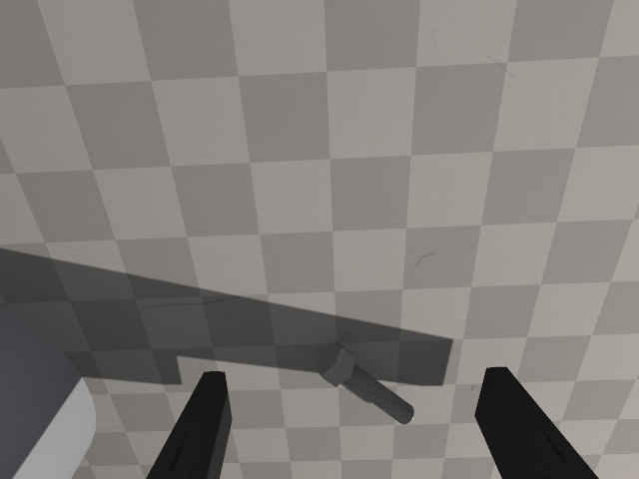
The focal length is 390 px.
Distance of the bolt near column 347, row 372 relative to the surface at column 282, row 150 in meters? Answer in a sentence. The distance from the surface at column 282, row 150 to the bolt near column 347, row 372 is 0.058 m.
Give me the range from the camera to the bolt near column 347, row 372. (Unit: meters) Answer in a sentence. Seen from the camera, the bolt near column 347, row 372 lies at a depth of 0.099 m.
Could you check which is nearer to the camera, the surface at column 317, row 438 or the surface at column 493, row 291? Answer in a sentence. Between the surface at column 317, row 438 and the surface at column 493, row 291, the one that comes first in depth is the surface at column 493, row 291.
